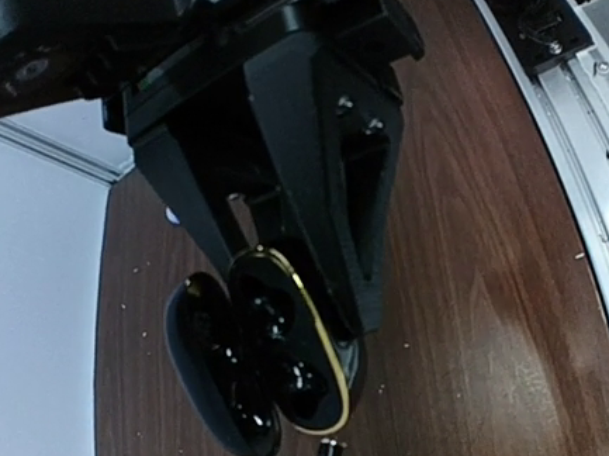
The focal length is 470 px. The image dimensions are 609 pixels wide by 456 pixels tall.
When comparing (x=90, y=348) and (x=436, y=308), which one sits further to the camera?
(x=90, y=348)

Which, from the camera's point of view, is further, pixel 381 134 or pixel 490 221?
pixel 490 221

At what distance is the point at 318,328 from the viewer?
0.114 m

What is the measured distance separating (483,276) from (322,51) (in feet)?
0.906

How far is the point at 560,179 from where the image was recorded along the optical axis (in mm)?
328

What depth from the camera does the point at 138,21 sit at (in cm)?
8.0

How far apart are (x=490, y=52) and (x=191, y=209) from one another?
1.234ft

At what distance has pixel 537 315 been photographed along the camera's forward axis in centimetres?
30.3

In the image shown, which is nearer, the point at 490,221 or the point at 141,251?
the point at 490,221

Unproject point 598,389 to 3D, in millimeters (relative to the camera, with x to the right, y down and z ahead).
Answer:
(194, 103, 258)

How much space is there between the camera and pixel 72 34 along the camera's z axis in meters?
0.070

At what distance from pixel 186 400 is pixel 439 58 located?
0.467m

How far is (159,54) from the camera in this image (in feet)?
0.320

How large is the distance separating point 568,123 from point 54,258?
2.565 feet

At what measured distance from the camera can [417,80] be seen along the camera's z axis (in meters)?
0.452

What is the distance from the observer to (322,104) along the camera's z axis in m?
0.115

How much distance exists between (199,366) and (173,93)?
76 millimetres

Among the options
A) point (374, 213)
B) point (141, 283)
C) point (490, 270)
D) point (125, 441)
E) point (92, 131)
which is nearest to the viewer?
point (374, 213)

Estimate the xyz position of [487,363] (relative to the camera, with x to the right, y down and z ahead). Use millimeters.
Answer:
(133, 97, 316)

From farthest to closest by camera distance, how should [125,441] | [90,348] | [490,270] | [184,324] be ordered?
[90,348] > [125,441] > [490,270] > [184,324]

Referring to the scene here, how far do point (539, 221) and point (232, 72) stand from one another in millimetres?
285

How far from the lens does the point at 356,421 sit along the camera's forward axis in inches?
14.52

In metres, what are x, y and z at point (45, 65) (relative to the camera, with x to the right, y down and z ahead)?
(-0.047, -0.030, 0.075)
